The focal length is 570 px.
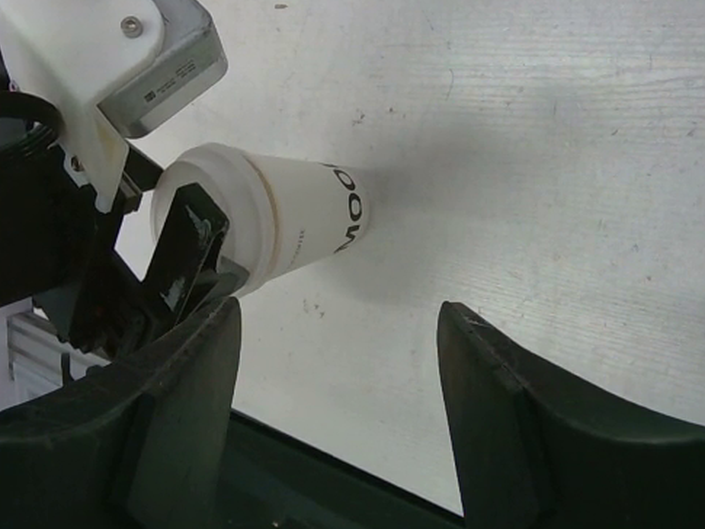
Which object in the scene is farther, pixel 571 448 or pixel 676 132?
pixel 676 132

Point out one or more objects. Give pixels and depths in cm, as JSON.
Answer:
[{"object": "cup", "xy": [298, 210], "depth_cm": 33.2}]

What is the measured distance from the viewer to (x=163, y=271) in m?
0.217

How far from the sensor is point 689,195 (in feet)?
0.968

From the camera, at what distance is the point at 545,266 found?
34.4 centimetres

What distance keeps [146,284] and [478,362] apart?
0.522 ft

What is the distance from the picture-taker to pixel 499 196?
0.354 m

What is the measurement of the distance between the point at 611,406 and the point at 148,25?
15.0cm

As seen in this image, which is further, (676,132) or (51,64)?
(676,132)

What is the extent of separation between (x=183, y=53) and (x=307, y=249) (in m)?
0.194

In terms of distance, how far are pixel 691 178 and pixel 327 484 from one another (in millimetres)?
346

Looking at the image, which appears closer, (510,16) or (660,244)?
(660,244)

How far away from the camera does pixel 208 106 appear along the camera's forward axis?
487 mm

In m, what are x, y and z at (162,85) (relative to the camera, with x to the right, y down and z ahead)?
(-0.057, -0.054, 0.169)

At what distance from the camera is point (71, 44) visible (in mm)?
156

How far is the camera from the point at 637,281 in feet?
1.039

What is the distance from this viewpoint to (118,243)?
59.3 cm

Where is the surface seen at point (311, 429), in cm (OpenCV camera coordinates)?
(-3.3, 13.5, 47.5)
